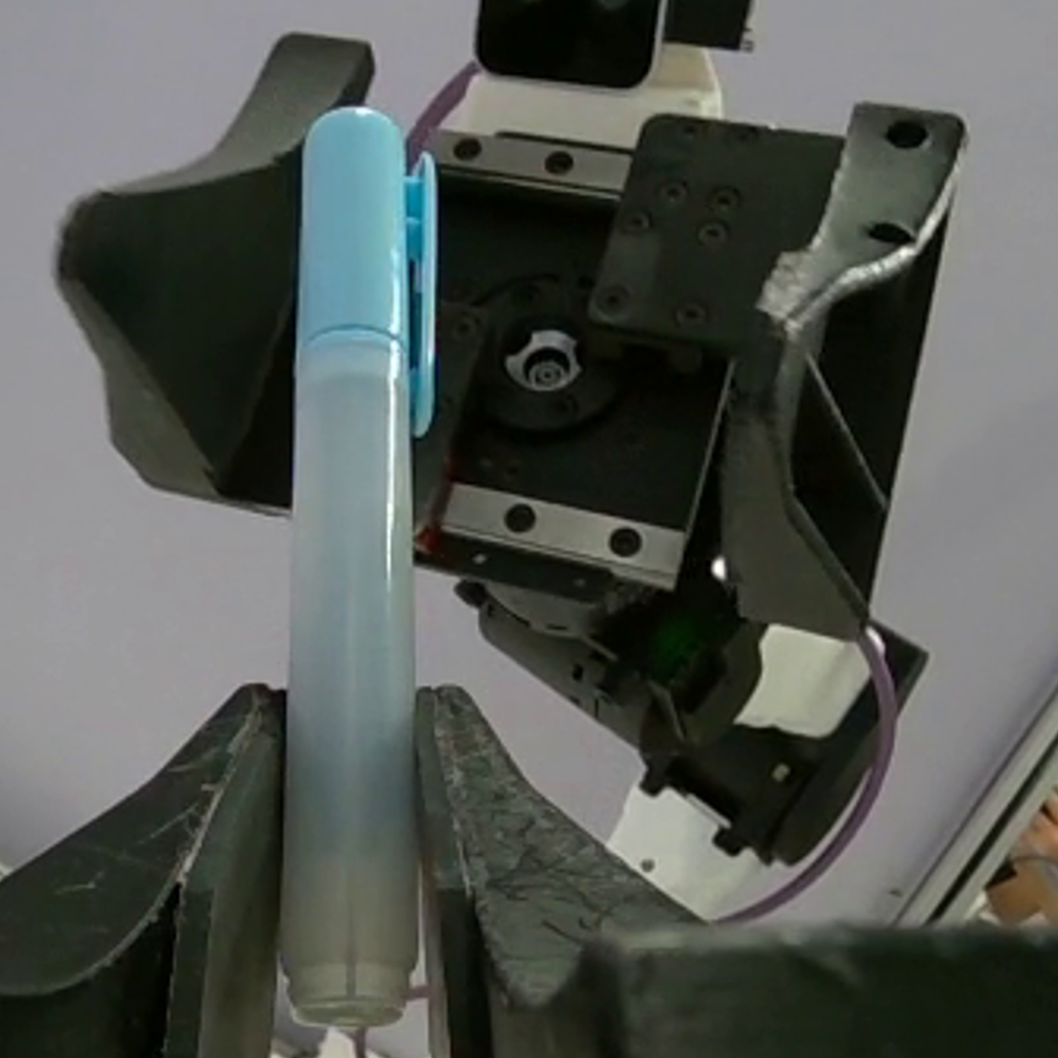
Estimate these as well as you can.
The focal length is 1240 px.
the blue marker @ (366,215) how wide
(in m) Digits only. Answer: 0.013
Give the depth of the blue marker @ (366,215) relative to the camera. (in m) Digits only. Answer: 0.158
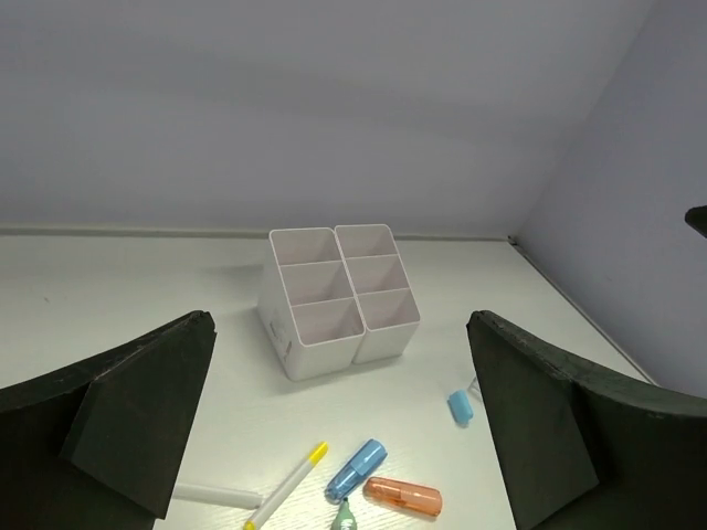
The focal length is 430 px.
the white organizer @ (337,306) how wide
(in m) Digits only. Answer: 0.217
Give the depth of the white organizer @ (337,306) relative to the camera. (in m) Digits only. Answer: 0.562
